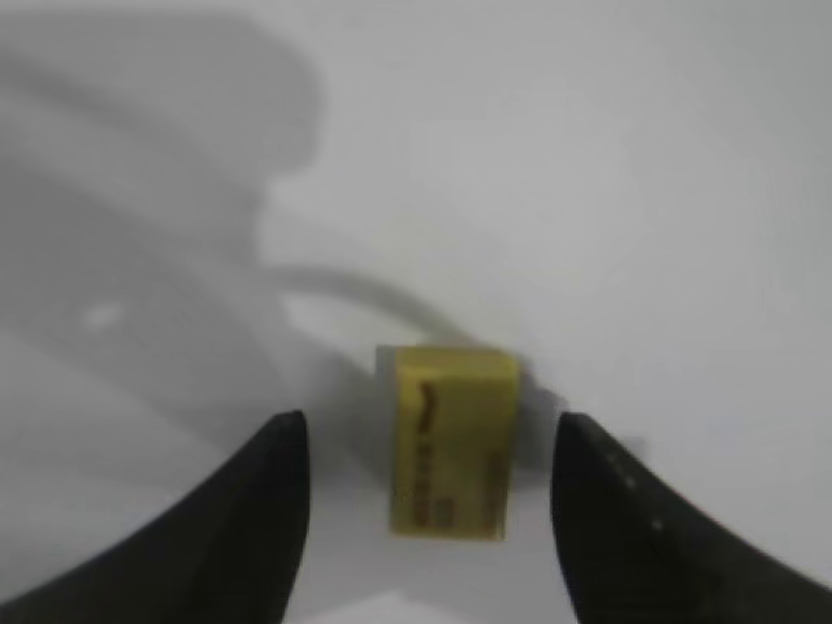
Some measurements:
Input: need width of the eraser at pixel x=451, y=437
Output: around 0.02 meters
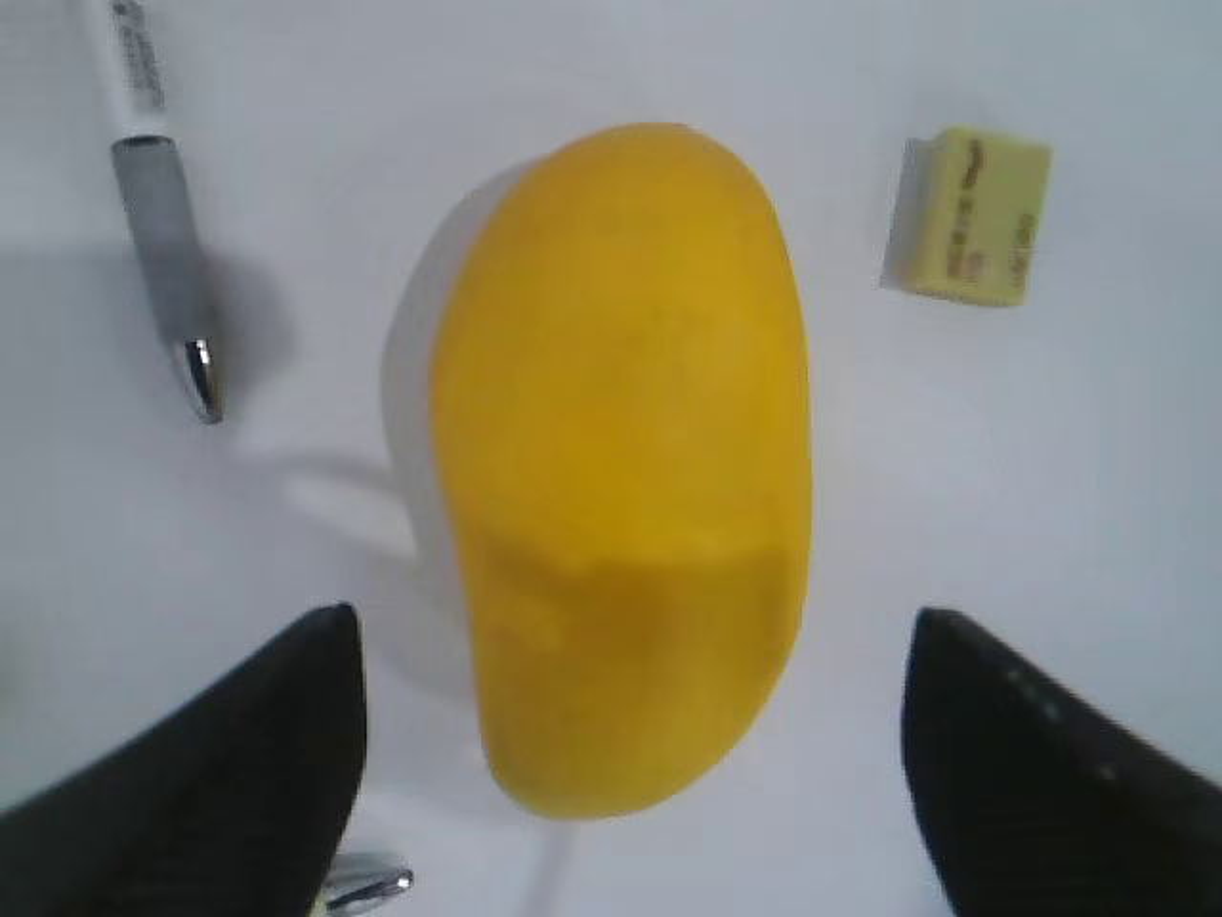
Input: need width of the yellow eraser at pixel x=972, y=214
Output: around 0.02 meters
